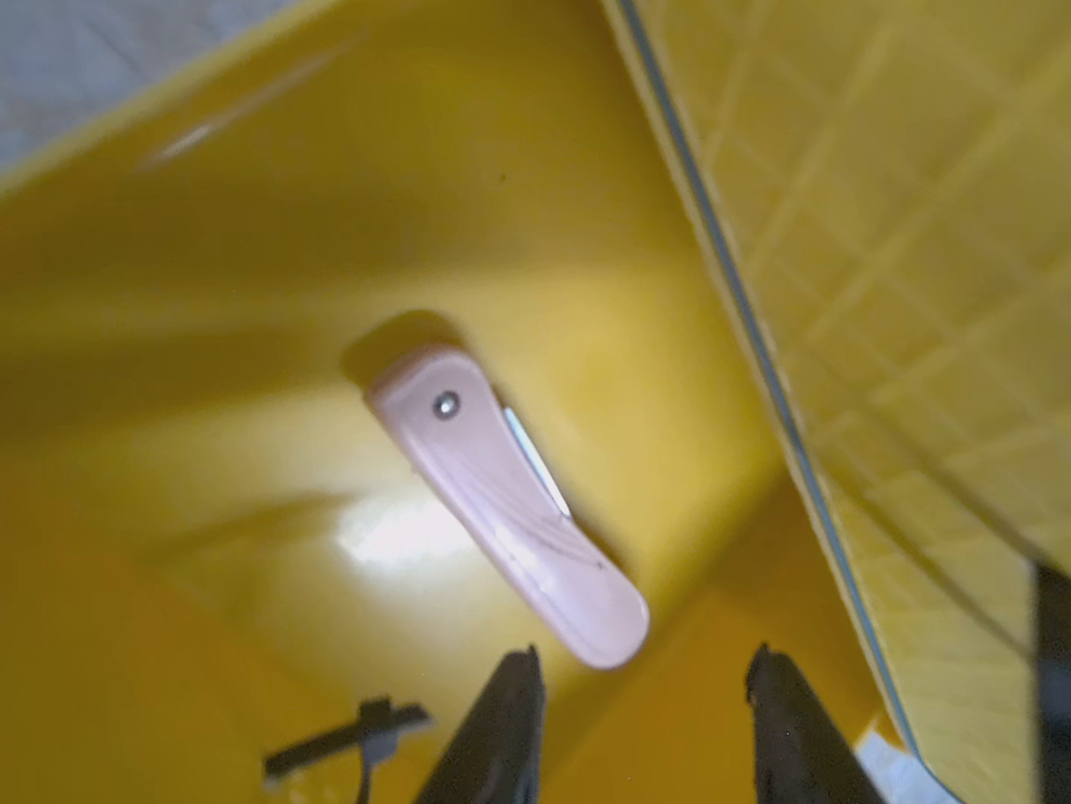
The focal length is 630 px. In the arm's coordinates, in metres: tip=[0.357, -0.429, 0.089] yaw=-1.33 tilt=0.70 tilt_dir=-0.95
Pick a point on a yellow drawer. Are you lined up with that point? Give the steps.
Yellow drawer: pixel (101, 266)
Where the gripper would land if lowered straight down: (479, 518)
Offset right in the image ≈ -0.056 m
Offset up in the image ≈ 0.055 m
Image right, in the arm's axes = (cos(yaw), sin(yaw)) = (cos(-1.33), sin(-1.33)) = (0.238, -0.971)
Image up, in the arm's axes = (-sin(yaw), cos(yaw)) = (0.971, 0.238)
Move = offset right × image right + offset up × image up = -0.056 × (0.238, -0.971) + 0.055 × (0.971, 0.238) = (0.040, 0.067) m
Goal = tip + move = (0.357, -0.429) + (0.040, 0.067) = (0.397, -0.362) m
Distance to move = √(0.040² + 0.067²) = 0.078 m
Lined up (within 0.02 m)? 0.078 ≥ 0.02, so no
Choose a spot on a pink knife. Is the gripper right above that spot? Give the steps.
Pink knife: pixel (507, 509)
Where the gripper would land if lowered straight down: (479, 518)
Offset right in the image ≈ 0.006 m
Offset up in the image ≈ 0.001 m
Image right, in the arm's axes = (cos(yaw), sin(yaw)) = (cos(-1.33), sin(-1.33)) = (0.238, -0.971)
Image up, in the arm's axes = (-sin(yaw), cos(yaw)) = (0.971, 0.238)
Move = offset right × image right + offset up × image up = 0.006 × (0.238, -0.971) + 0.001 × (0.971, 0.238) = (0.002, -0.006) m
Goal = tip + move = (0.357, -0.429) + (0.002, -0.006) = (0.359, -0.435) m
Distance to move = √(0.002² + (-0.006)²) = 0.006 m
Lined up (within 0.02 m)? 0.006 < 0.02, so yes
